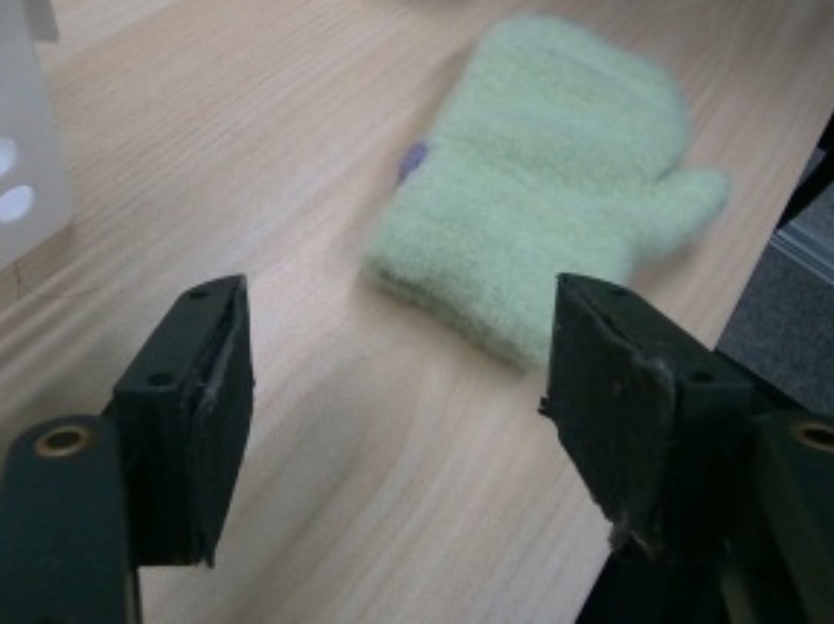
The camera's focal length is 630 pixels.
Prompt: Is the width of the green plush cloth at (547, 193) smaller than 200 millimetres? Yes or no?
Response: Yes

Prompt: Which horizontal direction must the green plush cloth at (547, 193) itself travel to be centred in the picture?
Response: Left

